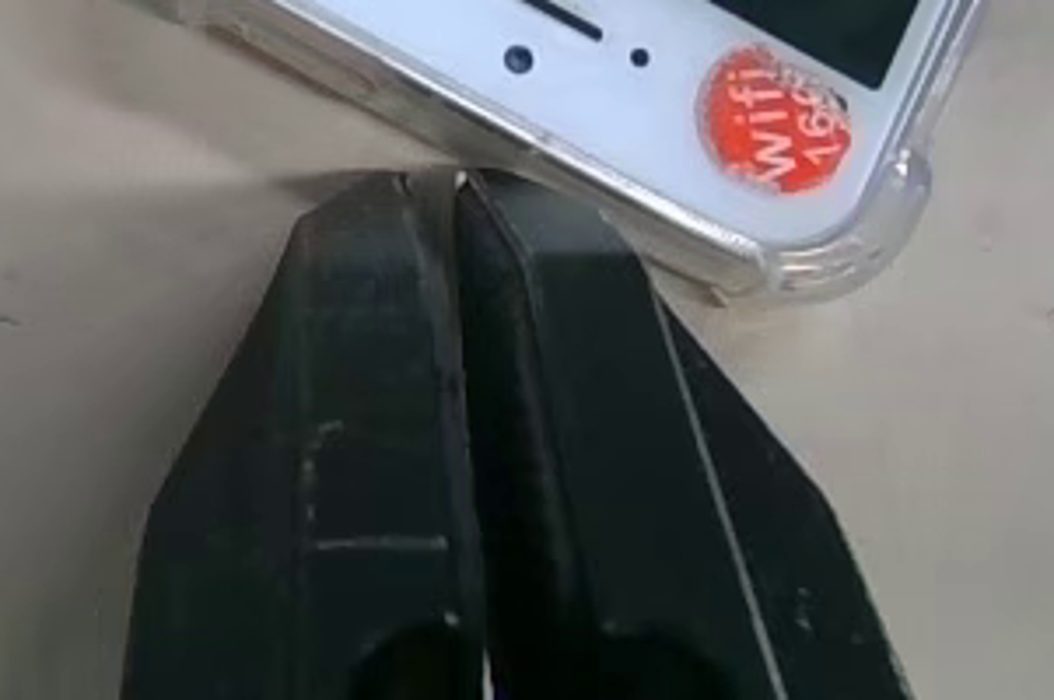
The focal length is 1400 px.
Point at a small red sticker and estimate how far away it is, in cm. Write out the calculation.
Location: (775, 117)
Edge pixels: (709, 83), (834, 174)
Span in pixels = sqrt((834 - 709)**2 + (174 - 83)**2) = 155 px
Actual span ~ 1.1 cm
Depth = focal length * actual span / span in pixels = 1400 * 1.1 / 155 = 9.9 cm
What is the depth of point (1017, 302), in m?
0.106
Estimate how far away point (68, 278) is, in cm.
9.8
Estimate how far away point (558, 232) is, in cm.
8.7
